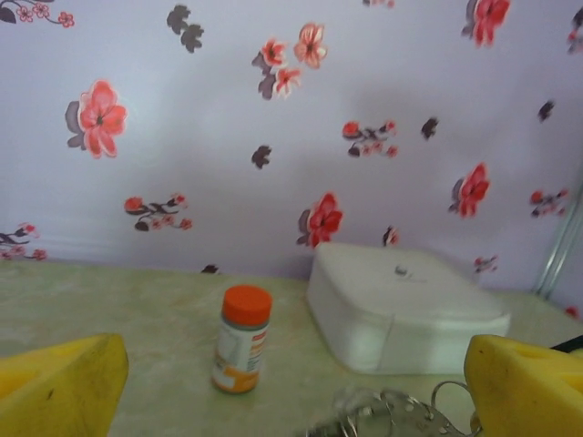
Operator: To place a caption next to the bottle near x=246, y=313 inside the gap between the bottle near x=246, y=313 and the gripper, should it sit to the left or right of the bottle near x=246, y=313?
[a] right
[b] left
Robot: a
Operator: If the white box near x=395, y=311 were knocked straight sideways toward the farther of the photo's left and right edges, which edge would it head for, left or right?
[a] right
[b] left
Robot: b
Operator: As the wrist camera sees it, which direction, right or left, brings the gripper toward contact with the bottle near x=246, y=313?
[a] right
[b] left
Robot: b
